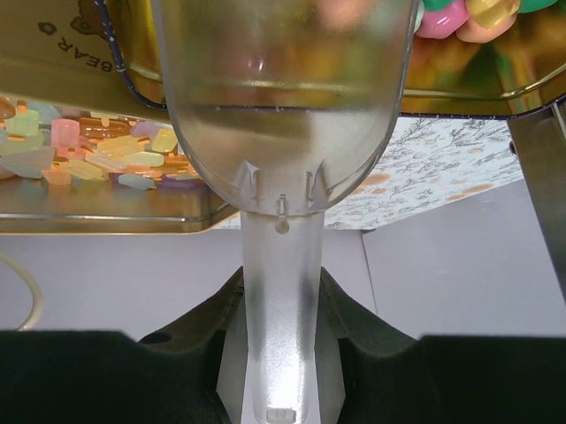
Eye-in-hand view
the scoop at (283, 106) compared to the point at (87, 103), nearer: The scoop at (283, 106).
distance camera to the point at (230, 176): 8.4 cm.
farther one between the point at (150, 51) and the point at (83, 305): The point at (83, 305).
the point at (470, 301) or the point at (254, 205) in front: The point at (254, 205).
